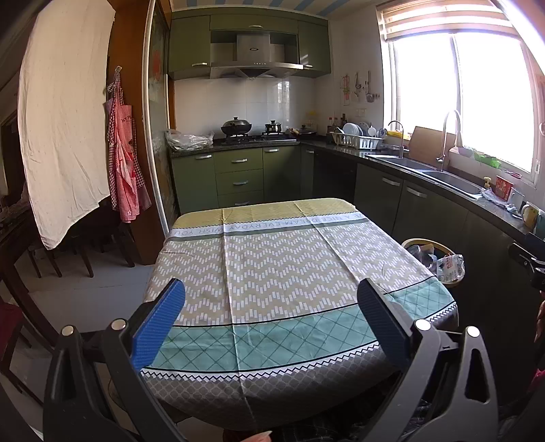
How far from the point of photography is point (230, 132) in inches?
78.69

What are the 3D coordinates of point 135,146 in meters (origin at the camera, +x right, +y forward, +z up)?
(-0.904, 1.123, 0.517)

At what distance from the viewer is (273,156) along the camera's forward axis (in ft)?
6.594

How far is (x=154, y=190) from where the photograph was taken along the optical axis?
1.270m

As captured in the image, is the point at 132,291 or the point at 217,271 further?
the point at 132,291

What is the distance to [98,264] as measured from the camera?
1.502 metres

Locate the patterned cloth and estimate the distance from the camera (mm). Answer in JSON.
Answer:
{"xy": [273, 272], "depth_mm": 416}

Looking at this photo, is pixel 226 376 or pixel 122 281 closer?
pixel 226 376

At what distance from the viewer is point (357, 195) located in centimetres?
133.3

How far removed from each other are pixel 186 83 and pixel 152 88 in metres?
0.928

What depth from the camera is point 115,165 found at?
103.6 centimetres

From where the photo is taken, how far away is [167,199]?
1593 mm

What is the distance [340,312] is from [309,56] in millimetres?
2468

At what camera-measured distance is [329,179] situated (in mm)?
1646

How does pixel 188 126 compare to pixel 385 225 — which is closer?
pixel 385 225

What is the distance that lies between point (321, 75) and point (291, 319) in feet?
8.822

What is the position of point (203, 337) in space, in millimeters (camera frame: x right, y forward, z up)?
(-103, 276, -177)

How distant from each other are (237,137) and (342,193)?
128.0cm
